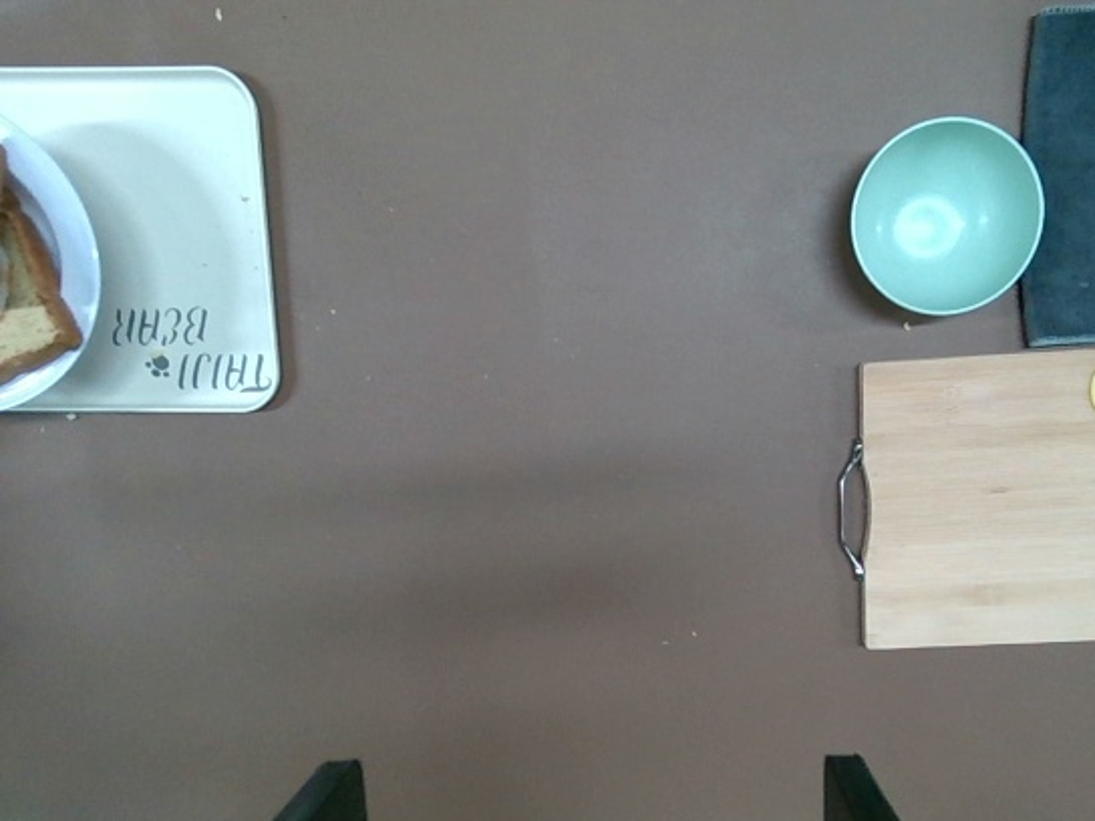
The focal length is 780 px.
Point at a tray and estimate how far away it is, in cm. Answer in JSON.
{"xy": [158, 149], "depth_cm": 61.2}
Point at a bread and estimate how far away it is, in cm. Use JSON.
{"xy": [37, 322], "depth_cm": 58.7}
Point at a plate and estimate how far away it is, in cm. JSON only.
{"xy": [51, 202], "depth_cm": 57.9}
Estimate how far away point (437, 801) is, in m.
0.704
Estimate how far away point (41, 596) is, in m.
0.688
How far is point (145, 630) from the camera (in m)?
0.689
